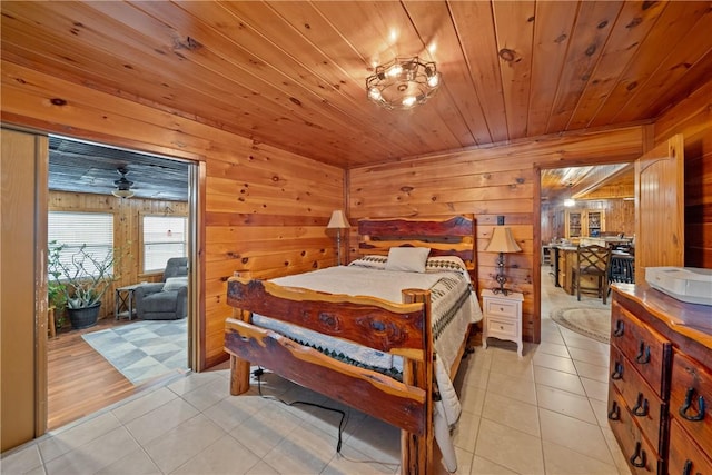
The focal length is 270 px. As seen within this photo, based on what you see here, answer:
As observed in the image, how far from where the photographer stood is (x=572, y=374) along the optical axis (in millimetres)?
2316

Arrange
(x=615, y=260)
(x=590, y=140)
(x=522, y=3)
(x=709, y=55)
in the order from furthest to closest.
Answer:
(x=615, y=260) → (x=590, y=140) → (x=709, y=55) → (x=522, y=3)

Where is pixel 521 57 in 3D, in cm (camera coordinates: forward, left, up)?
(151, -92, 101)

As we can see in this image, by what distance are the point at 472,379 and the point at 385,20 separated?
8.31ft

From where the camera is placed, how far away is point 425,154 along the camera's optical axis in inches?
137

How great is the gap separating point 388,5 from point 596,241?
844cm

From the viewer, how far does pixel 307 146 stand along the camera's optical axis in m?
3.14

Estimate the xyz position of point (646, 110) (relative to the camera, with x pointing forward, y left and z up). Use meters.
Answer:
(2.22, -2.39, 1.04)

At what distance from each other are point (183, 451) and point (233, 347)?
0.62 m

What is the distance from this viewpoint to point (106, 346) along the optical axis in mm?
3379

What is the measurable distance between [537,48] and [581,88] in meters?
0.73

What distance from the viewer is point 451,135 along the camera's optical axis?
279cm

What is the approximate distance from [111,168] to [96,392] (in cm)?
248

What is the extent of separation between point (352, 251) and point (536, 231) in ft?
7.82

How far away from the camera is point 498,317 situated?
2740 millimetres

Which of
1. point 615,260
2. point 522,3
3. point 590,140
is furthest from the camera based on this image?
point 615,260

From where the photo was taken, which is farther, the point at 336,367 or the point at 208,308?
the point at 208,308

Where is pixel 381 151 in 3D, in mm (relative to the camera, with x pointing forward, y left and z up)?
(3373, -312, 1066)

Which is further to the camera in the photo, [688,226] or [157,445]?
[688,226]

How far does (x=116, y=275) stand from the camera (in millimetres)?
5027

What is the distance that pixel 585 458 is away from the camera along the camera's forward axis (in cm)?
145

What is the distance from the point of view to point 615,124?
2.49 metres

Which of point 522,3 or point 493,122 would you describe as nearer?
point 522,3
